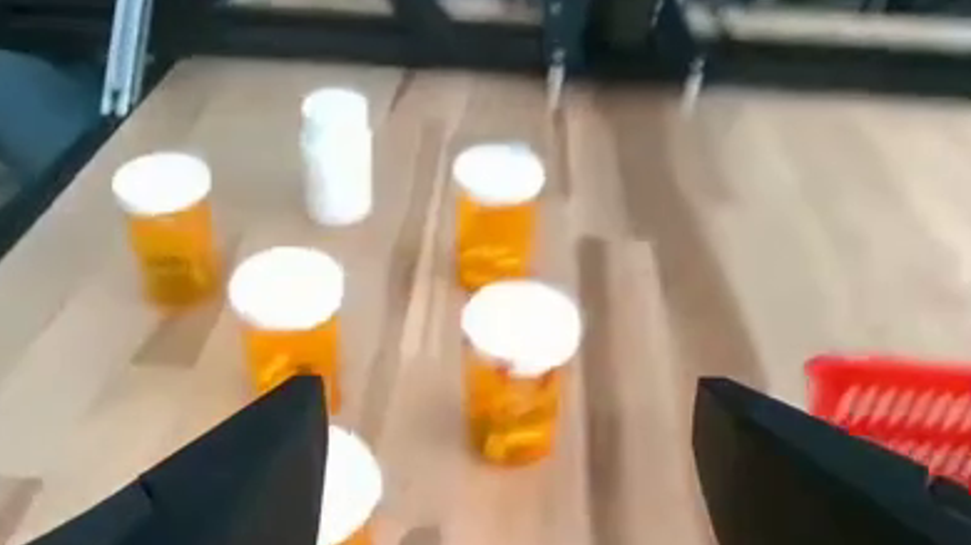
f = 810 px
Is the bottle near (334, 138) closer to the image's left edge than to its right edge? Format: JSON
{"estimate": "yes"}
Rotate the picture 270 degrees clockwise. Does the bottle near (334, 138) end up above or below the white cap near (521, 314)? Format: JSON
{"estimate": "below"}
